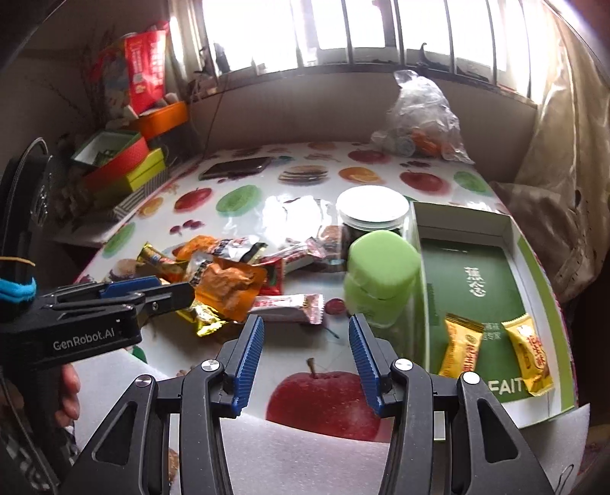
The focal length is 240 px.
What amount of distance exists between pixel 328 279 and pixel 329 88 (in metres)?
0.554

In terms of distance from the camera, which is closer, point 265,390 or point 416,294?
point 265,390

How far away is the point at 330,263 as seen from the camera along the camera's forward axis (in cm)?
24.9

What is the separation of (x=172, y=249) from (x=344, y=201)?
0.254m

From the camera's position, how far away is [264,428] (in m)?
0.133

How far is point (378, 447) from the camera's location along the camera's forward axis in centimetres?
11.3

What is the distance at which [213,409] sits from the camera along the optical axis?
0.198 ft

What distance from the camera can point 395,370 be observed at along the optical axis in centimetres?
7.1

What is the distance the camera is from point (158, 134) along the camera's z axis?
528mm

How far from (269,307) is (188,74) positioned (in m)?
0.867

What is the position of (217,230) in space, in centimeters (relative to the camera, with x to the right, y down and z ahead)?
(-12.6, -4.1, 32.5)

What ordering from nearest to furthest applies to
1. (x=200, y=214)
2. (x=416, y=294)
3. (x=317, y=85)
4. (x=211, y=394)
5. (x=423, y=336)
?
(x=211, y=394) < (x=423, y=336) < (x=416, y=294) < (x=200, y=214) < (x=317, y=85)

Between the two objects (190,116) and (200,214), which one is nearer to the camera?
(200,214)

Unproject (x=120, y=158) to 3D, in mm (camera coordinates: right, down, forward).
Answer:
(-437, -241, 393)

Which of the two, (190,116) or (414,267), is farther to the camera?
(190,116)

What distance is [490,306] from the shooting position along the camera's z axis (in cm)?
17.2

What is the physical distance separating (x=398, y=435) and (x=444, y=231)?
0.269 m

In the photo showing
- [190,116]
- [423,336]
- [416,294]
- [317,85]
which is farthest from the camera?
[190,116]

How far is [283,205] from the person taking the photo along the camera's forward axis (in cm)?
34.8

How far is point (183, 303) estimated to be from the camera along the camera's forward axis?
15.0cm

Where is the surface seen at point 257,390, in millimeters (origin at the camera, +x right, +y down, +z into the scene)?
(-36, 103, 161)

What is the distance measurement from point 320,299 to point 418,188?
10.80 inches
